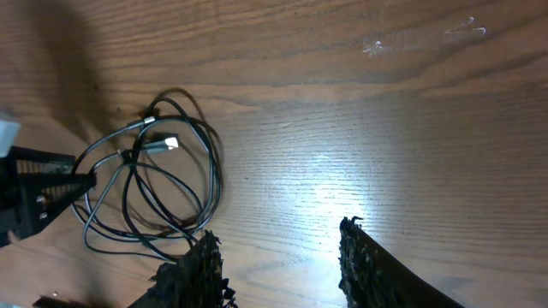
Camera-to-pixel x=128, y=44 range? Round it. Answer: 0.30 metres
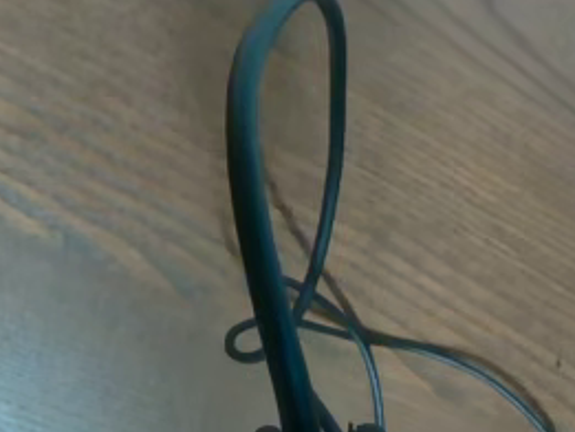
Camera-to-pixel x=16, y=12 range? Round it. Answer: 0.36 metres
